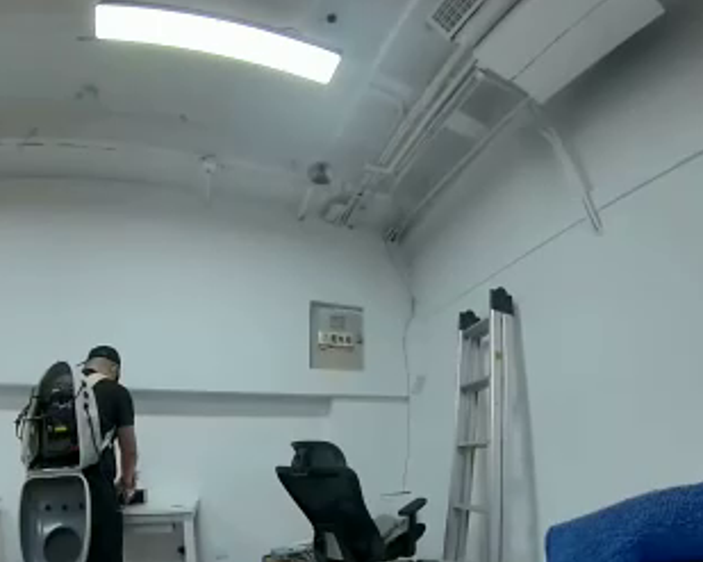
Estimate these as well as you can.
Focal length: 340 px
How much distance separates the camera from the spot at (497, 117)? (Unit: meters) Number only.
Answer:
2.537
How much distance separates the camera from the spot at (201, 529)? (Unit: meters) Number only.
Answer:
1.942
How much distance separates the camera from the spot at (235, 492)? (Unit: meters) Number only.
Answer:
2.143
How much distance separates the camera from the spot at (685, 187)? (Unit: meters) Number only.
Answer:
1.186
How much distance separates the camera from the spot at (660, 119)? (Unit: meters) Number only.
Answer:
1.358
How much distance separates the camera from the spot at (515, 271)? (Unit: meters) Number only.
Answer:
2.110
